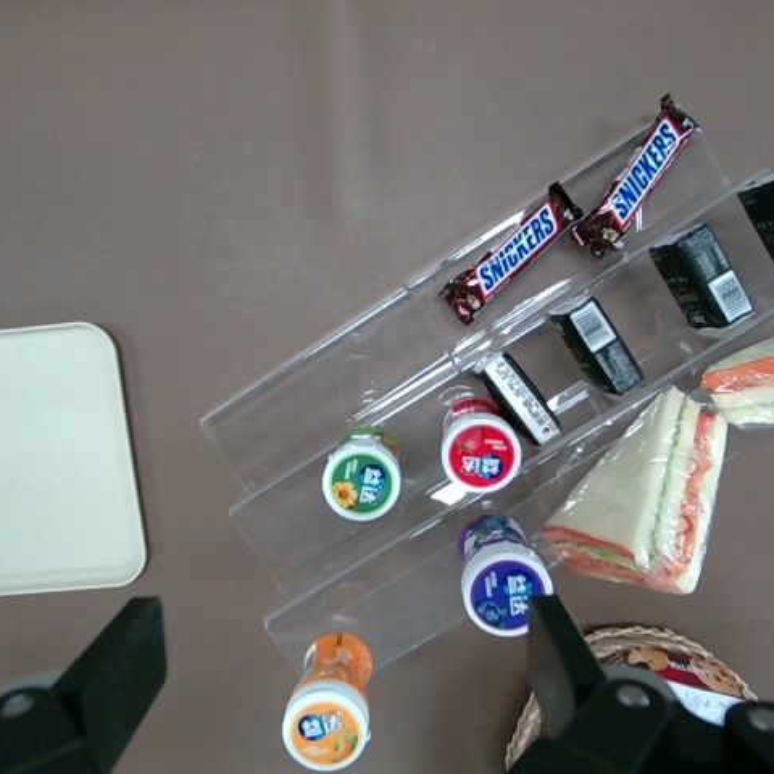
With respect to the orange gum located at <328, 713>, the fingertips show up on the right side of the frame.
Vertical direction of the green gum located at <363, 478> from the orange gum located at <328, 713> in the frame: up
